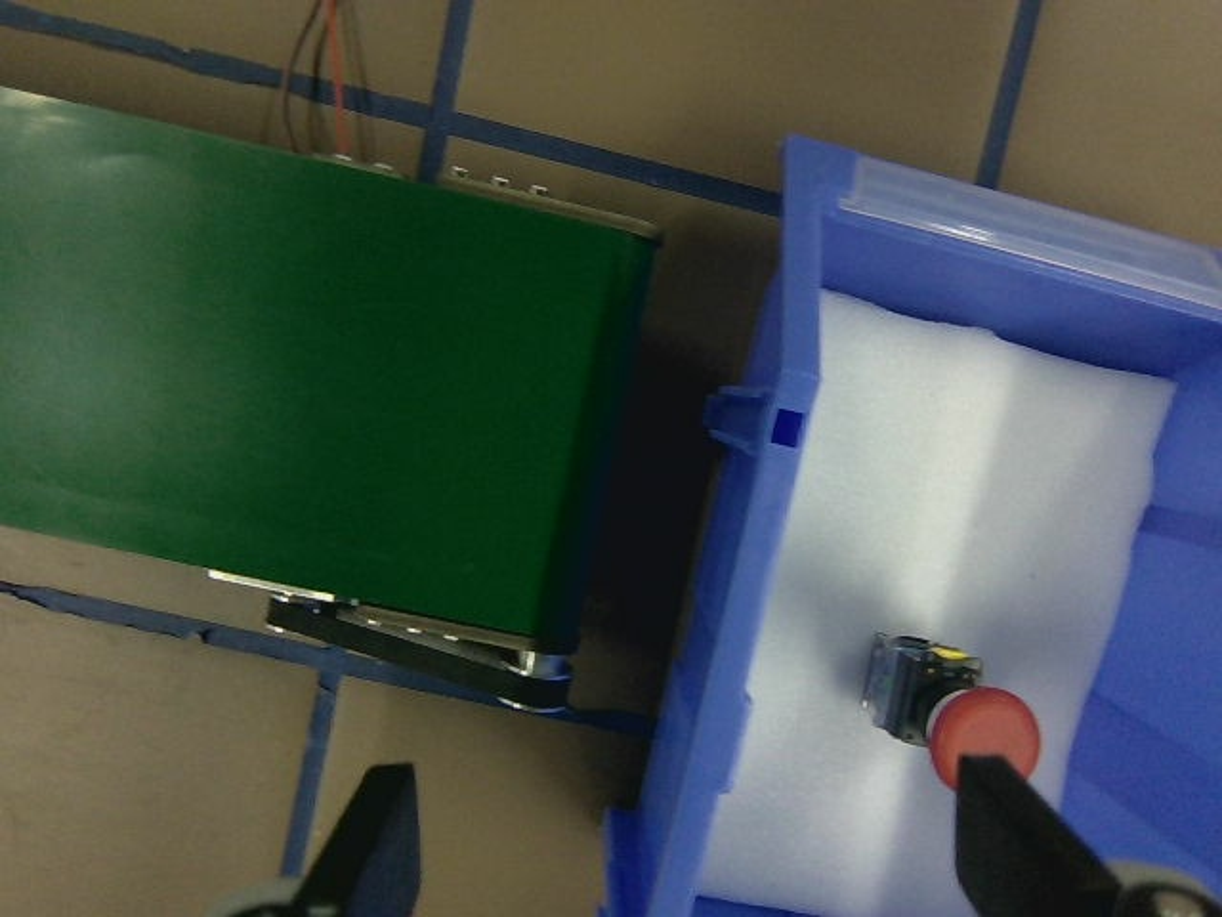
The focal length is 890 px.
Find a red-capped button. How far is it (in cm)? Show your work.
Location: (982, 721)
Endpoints: (928, 744), (1037, 726)
Span in the image = √((1037 − 928)² + (744 − 726)²) = 110 px
True span ≈ 3.7 cm
Distance from the camera = focal length × true span / span in the image = 890 × 3.7 / 110 = 29.9 cm
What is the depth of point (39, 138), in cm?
30.4
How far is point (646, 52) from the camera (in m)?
0.378
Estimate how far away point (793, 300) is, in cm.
27.5
